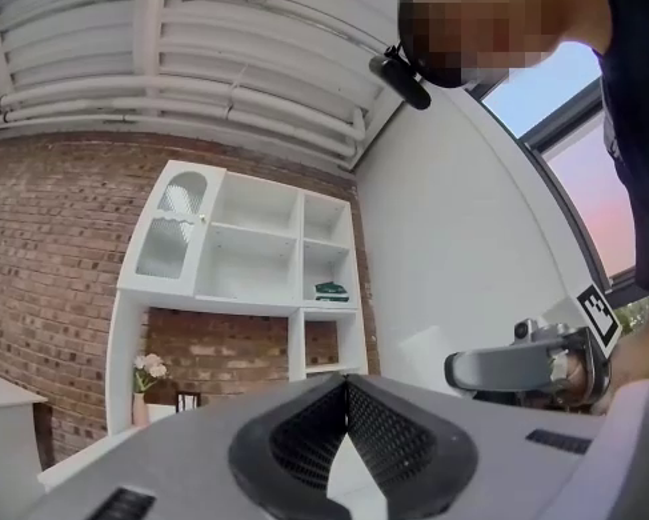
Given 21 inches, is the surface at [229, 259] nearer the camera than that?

no

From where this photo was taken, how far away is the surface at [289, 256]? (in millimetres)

1056 millimetres

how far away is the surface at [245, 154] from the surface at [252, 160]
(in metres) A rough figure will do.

0.09 metres

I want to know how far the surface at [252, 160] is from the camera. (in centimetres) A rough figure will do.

149 centimetres

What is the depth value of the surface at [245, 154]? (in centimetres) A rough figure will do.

150 centimetres

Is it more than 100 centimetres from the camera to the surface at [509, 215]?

no

